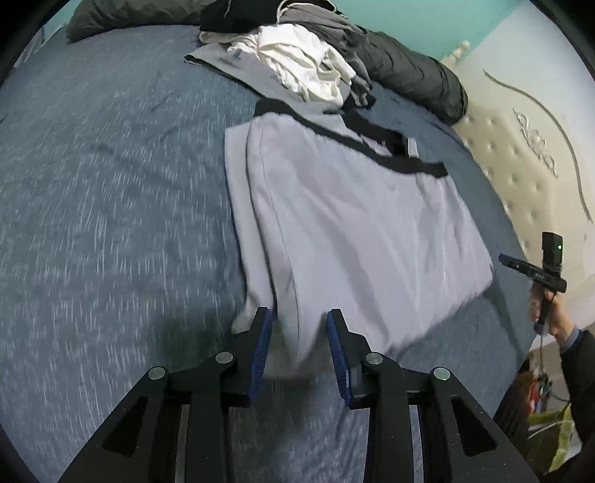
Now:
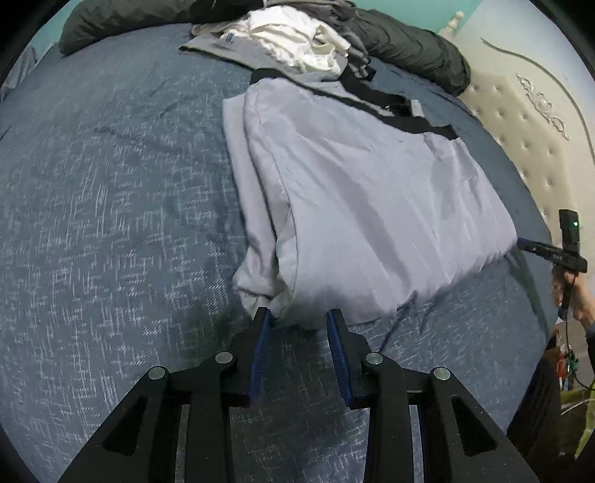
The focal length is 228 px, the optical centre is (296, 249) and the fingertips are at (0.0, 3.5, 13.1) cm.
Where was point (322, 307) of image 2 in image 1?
[313, 358]
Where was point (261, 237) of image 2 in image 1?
[260, 294]
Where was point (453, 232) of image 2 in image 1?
[433, 284]
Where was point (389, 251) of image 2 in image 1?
[372, 305]
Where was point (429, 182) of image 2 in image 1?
[416, 234]
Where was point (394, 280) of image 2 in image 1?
[374, 332]
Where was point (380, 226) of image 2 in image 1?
[366, 280]
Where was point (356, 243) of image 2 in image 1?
[344, 299]
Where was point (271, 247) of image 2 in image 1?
[270, 305]
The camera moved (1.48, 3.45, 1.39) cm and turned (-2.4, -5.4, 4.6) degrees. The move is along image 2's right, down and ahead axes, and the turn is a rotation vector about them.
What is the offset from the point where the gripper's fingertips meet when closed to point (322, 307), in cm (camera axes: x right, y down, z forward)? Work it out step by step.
Match in image 1: (313, 358)
Lens distortion: too large to triangulate
Estimated depth ≈ 12.7 cm
Right of the camera = (x - centre x) · depth / focal length = (322 - 296) · 12.7 / 228 = 1.4 cm
Down from the camera = (y - centre y) · depth / focal length = (307 - 249) · 12.7 / 228 = 3.2 cm
From the fingertips = (right, down, depth) - fingertips = (1.4, 3.2, 12.7) - (0.0, 3.5, 13.1) = (1.4, -0.3, -0.4) cm
If I closed now, would that point be between the fingertips? yes
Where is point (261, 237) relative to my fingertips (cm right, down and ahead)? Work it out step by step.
Match in image 1: (260, 294)
Lens distortion: small
Without the rotation = (260, 294) rotated by (2.4, 5.4, -4.6) degrees = (285, 286)
Shift in y = 286 - 237 = 49 px
Pixels from centre = 286 - 249 = 37 px
Depth = (focal length · move down - pixels from centre · move ahead) / shift = (228 · 3.45 - 37 · 1.39) / 49 = (786.6 - 51.43) / 49 = 735.17 / 49 = 15.0 cm
Right of the camera = (x - centre x) · depth / focal length = (261 - 296) · 15.0 / 228 = -2.3 cm
Down from the camera = (y - centre y) · depth / focal length = (237 - 249) · 15.0 / 228 = -0.8 cm
From the fingertips = (right, down, depth) - fingertips = (-2.3, -0.8, 15.0) - (0.0, 3.5, 13.1) = (-2.3, -4.3, 1.9) cm
If I closed now, would that point be between the fingertips? no
